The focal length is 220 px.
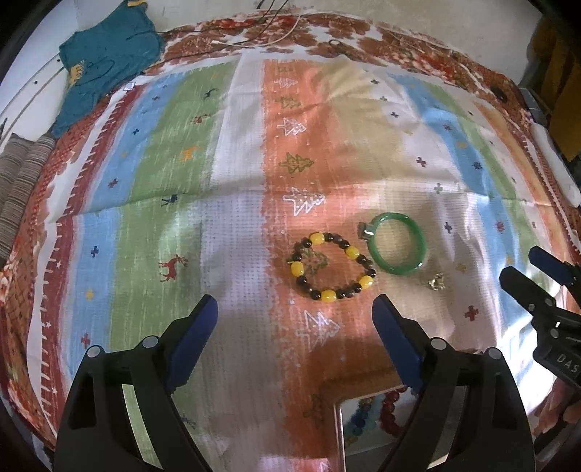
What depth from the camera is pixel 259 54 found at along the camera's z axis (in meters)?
0.398

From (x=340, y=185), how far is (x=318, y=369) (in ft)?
0.629

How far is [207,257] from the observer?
0.207 meters

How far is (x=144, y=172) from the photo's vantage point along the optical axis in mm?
248

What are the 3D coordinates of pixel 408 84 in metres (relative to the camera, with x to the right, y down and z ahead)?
(0.281, -0.383, 0.399)

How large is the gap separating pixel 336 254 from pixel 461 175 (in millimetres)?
269

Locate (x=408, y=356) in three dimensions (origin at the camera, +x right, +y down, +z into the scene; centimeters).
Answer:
(4.5, 4.6, 7.1)

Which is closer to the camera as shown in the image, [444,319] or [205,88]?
[444,319]

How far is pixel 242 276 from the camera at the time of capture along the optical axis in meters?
0.203

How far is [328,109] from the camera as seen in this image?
31.6cm

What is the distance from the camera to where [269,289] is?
201mm

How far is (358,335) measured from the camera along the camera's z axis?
193 millimetres

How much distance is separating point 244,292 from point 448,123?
50.4 centimetres

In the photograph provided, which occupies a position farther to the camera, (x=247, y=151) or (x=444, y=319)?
(x=247, y=151)

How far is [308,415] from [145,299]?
19.4 centimetres

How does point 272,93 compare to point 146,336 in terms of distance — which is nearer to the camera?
point 146,336

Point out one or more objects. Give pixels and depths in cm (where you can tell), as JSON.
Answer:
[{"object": "metal tin", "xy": [367, 425], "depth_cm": 15.2}, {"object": "green bangle", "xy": [397, 248]}, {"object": "silver ring", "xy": [364, 230]}, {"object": "yellow-and-brown bead bracelet", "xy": [332, 267]}, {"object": "teal garment", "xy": [105, 61]}, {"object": "small gold ring", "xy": [437, 282]}]

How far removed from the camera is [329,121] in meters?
0.303
